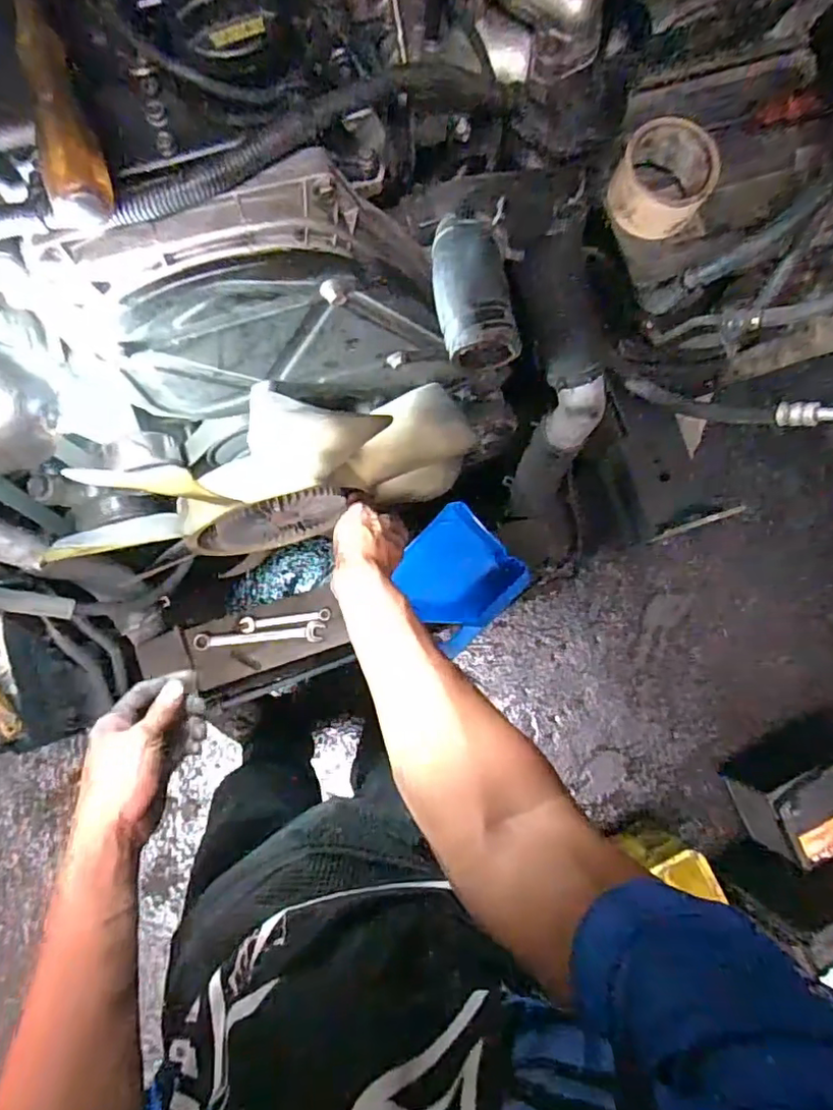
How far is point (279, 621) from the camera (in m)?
0.862
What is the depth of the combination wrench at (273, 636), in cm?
86.7
